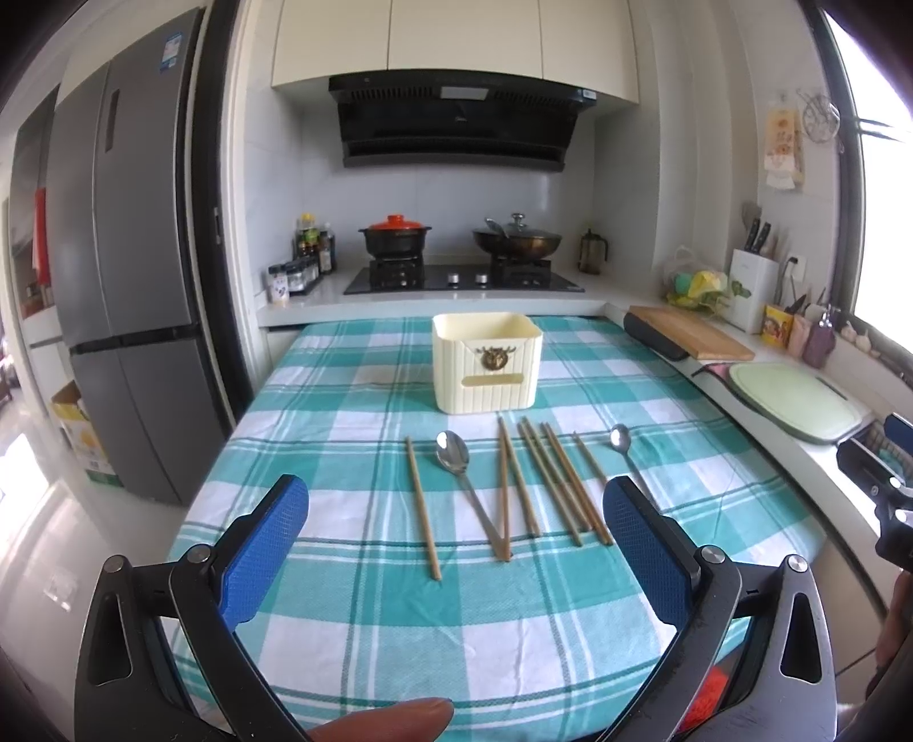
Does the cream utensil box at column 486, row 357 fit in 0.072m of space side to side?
No
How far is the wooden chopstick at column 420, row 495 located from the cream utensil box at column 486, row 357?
0.221m
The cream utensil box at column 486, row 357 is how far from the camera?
0.511m
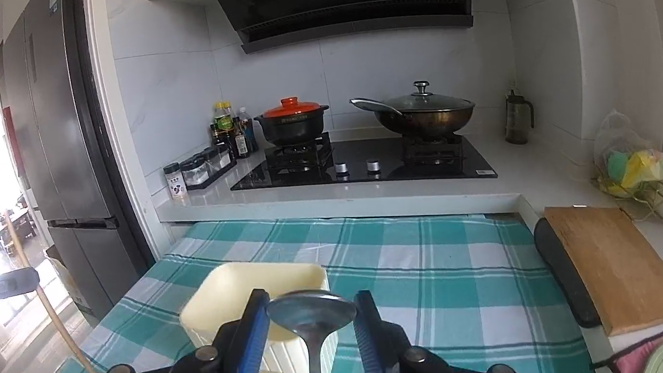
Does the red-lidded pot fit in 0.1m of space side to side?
No
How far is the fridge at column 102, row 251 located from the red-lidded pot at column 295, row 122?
0.941m
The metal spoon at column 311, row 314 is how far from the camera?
0.114m
